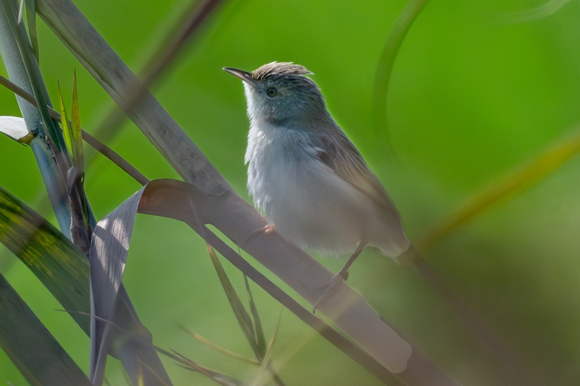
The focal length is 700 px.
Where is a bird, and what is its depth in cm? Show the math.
Pixel: (312, 171)
Edges: (235, 68), (395, 259)
Apparent size = sqrt((395 - 235)**2 + (259 - 68)**2) = 249 px
Real size ~ 6.8 cm
Depth = focal length * real size / apparent size = 700 * 6.8 / 249 = 19.1 cm
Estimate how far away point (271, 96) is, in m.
0.217
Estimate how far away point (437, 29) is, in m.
0.101
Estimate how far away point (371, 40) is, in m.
0.108
